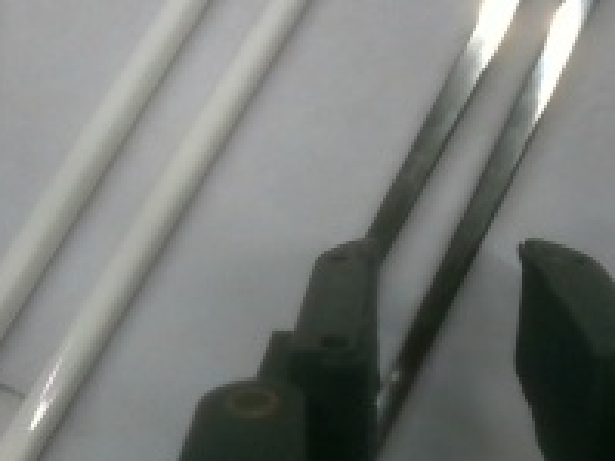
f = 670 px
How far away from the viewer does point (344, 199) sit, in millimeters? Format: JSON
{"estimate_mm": 123}
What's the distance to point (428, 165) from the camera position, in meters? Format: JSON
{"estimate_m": 0.119}
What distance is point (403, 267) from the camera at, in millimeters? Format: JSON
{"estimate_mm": 121}
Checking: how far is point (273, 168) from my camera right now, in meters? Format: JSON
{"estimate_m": 0.124}
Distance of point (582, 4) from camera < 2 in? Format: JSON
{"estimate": false}
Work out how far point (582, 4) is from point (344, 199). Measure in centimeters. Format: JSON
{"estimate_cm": 5.4}
